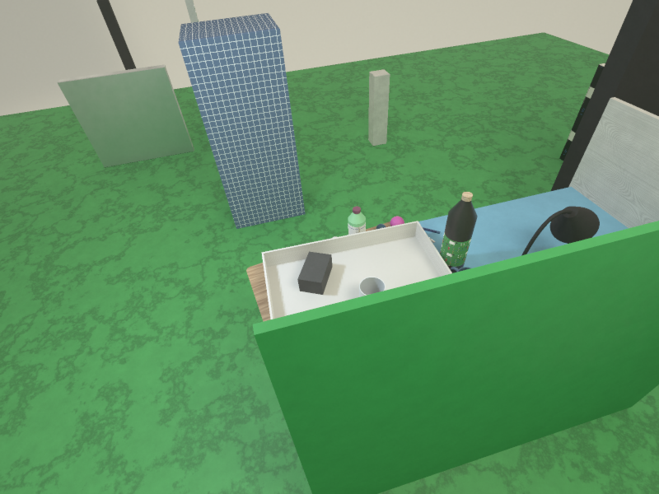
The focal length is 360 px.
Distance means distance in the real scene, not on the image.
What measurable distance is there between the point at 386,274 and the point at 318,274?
251mm

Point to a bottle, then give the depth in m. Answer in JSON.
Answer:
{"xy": [357, 221], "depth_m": 1.347}

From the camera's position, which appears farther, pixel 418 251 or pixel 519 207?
pixel 519 207

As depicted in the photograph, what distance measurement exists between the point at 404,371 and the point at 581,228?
2.543ft

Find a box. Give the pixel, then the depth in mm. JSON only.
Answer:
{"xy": [315, 272], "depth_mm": 1235}

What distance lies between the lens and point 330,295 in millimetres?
1240

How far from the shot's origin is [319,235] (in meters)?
2.528

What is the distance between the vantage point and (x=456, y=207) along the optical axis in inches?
44.38

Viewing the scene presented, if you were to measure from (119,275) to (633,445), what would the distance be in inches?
110.99

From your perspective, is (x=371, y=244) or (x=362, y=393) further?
(x=371, y=244)

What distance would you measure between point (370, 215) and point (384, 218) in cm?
10.7

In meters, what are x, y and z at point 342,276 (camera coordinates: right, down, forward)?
(0.046, 0.105, 1.303)

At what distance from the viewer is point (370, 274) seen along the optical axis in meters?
1.300

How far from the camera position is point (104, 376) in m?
1.847

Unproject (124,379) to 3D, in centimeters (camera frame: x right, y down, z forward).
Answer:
(-103.0, 66.9, 182.7)

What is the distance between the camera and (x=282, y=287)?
1281mm

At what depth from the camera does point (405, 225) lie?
1378 millimetres

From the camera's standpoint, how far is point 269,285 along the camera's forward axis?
129.3 centimetres

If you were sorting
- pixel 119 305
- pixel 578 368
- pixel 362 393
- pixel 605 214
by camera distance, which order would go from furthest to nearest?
pixel 119 305
pixel 605 214
pixel 578 368
pixel 362 393
